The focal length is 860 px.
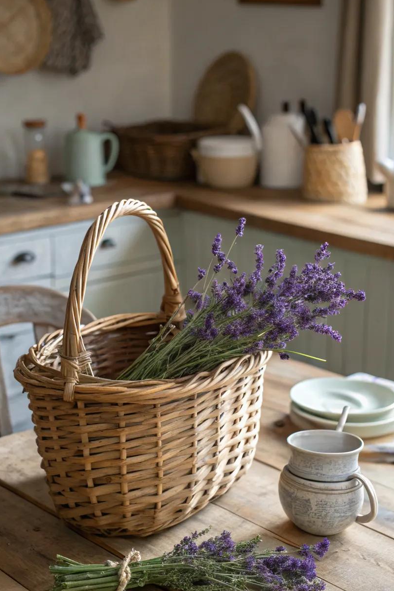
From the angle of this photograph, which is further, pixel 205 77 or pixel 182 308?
pixel 205 77

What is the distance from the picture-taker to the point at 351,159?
2816 millimetres

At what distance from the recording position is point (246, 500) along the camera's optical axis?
3.96 feet

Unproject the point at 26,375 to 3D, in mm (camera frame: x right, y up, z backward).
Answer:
(-212, -99, -1059)

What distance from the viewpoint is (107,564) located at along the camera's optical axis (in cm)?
100

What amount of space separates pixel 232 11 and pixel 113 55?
0.52 m

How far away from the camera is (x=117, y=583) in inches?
38.7

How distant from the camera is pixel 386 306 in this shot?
7.87 ft

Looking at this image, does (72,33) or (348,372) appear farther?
(72,33)

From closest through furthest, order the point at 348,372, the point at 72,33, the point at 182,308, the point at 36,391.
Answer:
1. the point at 36,391
2. the point at 182,308
3. the point at 348,372
4. the point at 72,33

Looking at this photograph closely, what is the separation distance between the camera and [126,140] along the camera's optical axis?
10.9 feet

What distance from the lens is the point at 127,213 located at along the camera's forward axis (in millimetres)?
1163

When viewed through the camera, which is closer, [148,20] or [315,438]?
[315,438]

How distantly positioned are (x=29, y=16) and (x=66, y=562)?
253cm

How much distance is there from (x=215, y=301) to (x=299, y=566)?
343 mm

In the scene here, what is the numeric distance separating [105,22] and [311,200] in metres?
1.22

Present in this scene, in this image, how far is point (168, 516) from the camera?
1.09 meters

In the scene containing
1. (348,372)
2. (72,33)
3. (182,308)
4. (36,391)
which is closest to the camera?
(36,391)

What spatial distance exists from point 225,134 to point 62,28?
2.39ft

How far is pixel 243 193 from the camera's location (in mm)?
3069

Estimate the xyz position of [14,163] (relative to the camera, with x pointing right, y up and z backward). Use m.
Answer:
(-0.71, 0.51, -3.34)

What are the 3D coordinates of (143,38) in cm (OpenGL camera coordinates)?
(-22, 108, -361)

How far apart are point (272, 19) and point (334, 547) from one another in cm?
256
